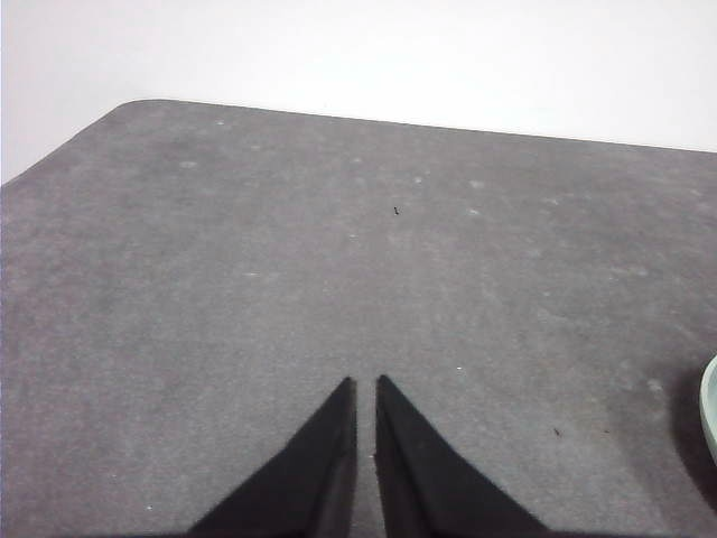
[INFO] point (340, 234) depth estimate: 428 mm
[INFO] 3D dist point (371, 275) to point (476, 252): 102 mm
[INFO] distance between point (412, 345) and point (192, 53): 524 mm
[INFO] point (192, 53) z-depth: 648 mm
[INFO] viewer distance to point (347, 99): 683 mm
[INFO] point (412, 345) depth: 319 mm
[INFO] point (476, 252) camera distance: 428 mm
